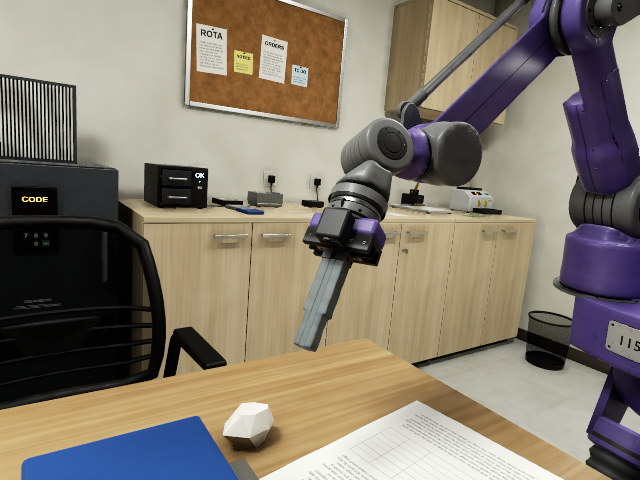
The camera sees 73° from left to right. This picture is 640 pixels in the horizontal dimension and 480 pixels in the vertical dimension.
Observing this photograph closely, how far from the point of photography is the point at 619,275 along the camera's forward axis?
0.74 meters

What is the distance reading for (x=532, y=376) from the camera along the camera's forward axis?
242.9cm

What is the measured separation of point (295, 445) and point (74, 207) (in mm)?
1228

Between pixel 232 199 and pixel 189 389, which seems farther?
pixel 232 199

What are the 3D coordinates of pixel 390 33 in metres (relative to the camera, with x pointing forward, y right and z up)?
(2.627, 0.431, 1.264)

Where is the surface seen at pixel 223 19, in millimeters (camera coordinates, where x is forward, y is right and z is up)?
(2050, -461, 1053)

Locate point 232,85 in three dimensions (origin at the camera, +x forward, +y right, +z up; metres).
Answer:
(2.131, -0.434, 0.767)

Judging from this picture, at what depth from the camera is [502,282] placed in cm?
269.0

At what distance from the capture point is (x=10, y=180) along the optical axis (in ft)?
4.26

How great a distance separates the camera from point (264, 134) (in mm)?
2288

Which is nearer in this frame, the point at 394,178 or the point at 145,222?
the point at 145,222

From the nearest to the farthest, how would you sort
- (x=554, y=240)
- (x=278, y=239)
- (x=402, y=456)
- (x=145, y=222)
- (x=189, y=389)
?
(x=402, y=456), (x=189, y=389), (x=145, y=222), (x=278, y=239), (x=554, y=240)

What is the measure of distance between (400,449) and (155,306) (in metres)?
0.71

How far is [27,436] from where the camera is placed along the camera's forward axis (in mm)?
494

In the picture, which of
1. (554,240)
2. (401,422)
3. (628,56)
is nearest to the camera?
(401,422)

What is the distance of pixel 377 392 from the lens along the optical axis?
660 mm

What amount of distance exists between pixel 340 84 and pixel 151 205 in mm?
1307

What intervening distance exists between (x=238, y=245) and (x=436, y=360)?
1.51m

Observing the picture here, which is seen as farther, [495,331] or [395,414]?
[495,331]

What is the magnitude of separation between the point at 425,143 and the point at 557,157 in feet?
8.74

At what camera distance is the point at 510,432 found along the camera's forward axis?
0.58 m

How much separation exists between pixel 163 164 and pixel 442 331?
171.6cm

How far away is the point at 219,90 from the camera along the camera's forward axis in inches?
82.69
